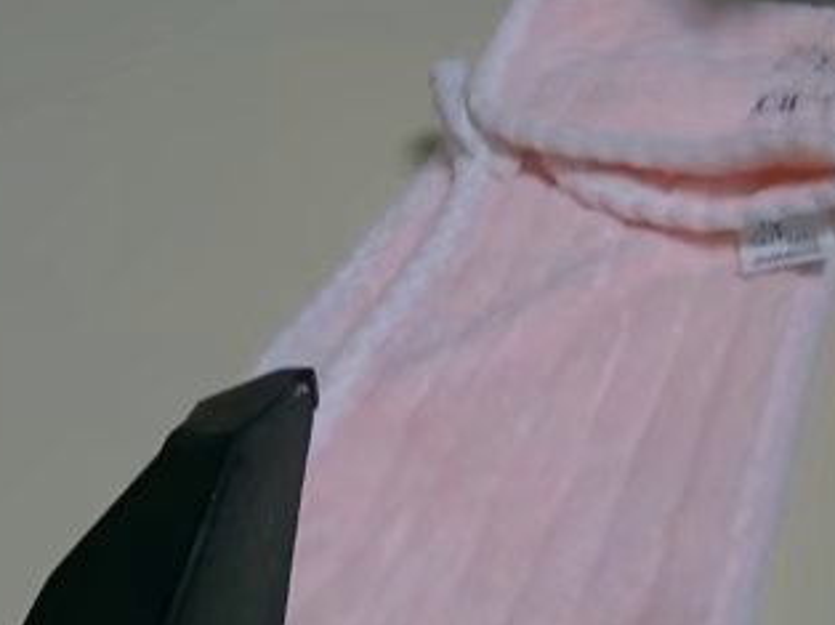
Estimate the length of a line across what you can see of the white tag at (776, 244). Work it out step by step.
Physical span ~ 2.9 cm
Edge pixels: (739, 250), (834, 235)
Apparent span = sqrt((834 - 739)**2 + (250 - 235)**2) = 96 px
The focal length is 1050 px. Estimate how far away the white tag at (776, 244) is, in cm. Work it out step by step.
Depth = focal length * physical span / apparent span = 1050 * 2.9 / 96 = 31.7 cm
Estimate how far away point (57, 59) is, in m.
0.383
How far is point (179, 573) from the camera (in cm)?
8.0
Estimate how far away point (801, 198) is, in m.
0.294
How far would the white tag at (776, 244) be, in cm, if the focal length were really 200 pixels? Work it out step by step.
Depth = focal length * physical span / apparent span = 200 * 2.9 / 96 = 6.0 cm
